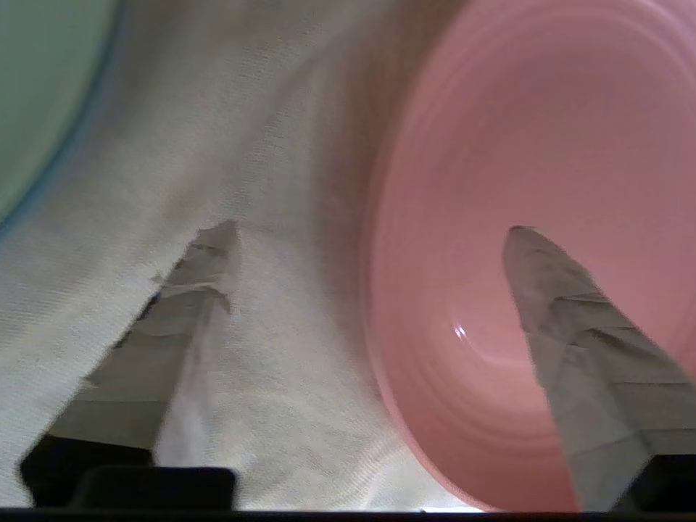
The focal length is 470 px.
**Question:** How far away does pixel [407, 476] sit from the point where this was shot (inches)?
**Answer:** About 6.4 inches

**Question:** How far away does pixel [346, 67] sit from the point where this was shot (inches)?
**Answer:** About 4.6 inches

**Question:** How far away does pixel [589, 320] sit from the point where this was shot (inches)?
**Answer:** About 3.6 inches

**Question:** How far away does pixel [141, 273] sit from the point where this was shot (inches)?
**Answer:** About 4.4 inches

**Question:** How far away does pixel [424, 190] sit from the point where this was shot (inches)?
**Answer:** About 5.5 inches

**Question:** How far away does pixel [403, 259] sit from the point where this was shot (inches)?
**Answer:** About 5.4 inches

